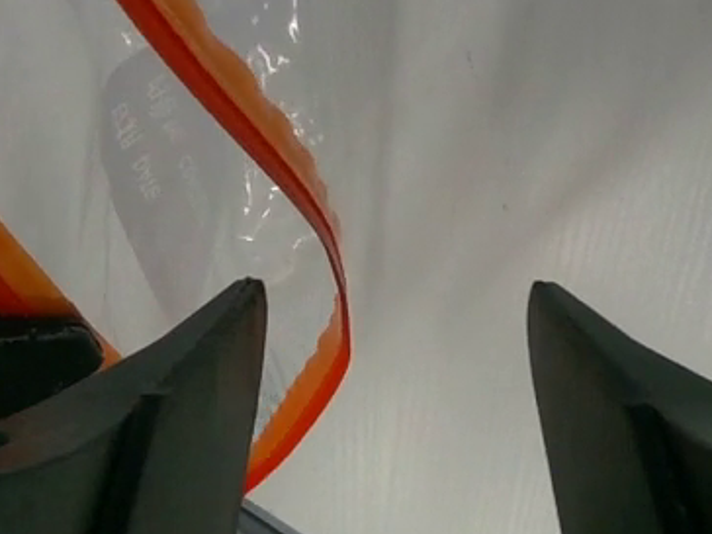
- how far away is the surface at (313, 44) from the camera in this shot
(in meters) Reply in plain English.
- The estimated depth of the surface at (313, 44) from the camera is 0.282 metres.
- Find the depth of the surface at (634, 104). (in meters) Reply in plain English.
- The surface at (634, 104) has a depth from the camera of 0.217 metres.
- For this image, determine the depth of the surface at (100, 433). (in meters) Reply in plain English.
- The depth of the surface at (100, 433) is 0.081 metres.
